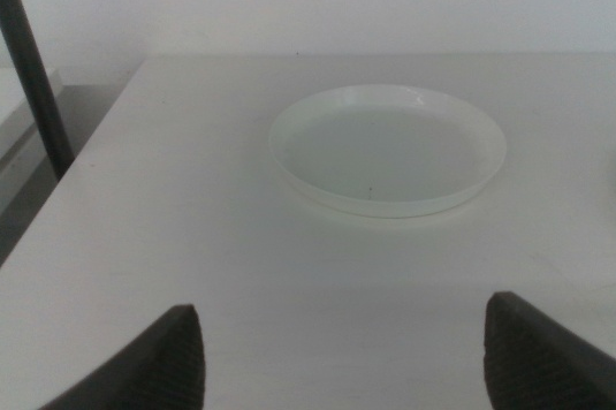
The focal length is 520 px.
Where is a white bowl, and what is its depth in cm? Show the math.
Pixel: (389, 151)
Endpoints: (272, 151), (504, 151)
Span in the image = 504 - 272 = 232 px
Actual span ≈ 17.8 cm
Depth = focal length · actual span / span in the image = 520 · 17.8 / 232 = 39.9 cm
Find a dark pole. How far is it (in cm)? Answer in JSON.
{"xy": [44, 106], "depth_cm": 39.1}
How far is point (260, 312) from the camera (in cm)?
28.7
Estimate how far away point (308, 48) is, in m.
0.597
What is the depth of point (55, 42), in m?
0.594
